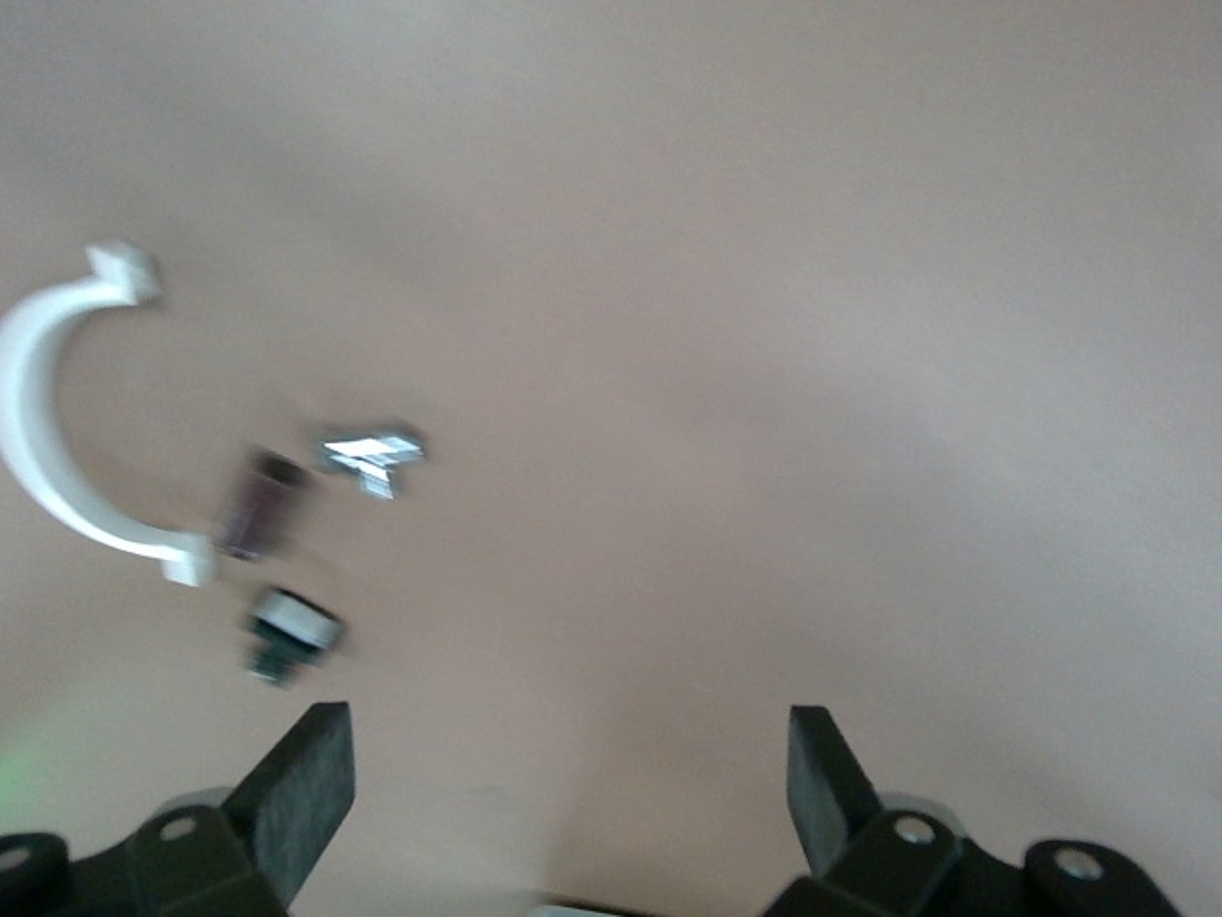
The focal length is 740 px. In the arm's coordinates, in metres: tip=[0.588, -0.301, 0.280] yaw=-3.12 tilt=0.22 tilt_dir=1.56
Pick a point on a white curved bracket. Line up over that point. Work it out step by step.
White curved bracket: pixel (48, 449)
Spot straight below the gripper: (601, 425)
Gap right in the picture ~ -0.333 m
Gap up in the picture ~ -0.008 m
Picture right, in the arm's axes = (cos(yaw), sin(yaw)) = (cos(-3.12), sin(-3.12)) = (-1.000, -0.022)
Picture up, in the arm's axes = (-sin(yaw), cos(yaw)) = (0.022, -1.000)
Move = gap right * picture right + gap up * picture up = -0.333 * (-1.000, -0.022) + (-0.008) * (0.022, -1.000) = (0.333, 0.015) m
New position = tip + move = (0.588, -0.301) + (0.333, 0.015) = (0.921, -0.286) m
Length of the move = sqrt(0.333**2 + 0.015**2) = 0.333 m
Lined up already (within 0.02 m)? 0.333 >= 0.02, so no
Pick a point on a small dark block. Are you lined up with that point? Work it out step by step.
Small dark block: pixel (256, 499)
Spot straight below the gripper: (601, 425)
Gap right in the picture ~ -0.202 m
Gap up in the picture ~ -0.035 m
Picture right, in the arm's axes = (cos(yaw), sin(yaw)) = (cos(-3.12), sin(-3.12)) = (-1.000, -0.022)
Picture up, in the arm's axes = (-sin(yaw), cos(yaw)) = (0.022, -1.000)
Move = gap right * picture right + gap up * picture up = -0.202 * (-1.000, -0.022) + (-0.035) * (0.022, -1.000) = (0.201, 0.039) m
New position = tip + move = (0.588, -0.301) + (0.201, 0.039) = (0.789, -0.262) m
Length of the move = sqrt(0.201**2 + 0.039**2) = 0.205 m
Lined up (within 0.02 m)? 0.205 >= 0.02, so no
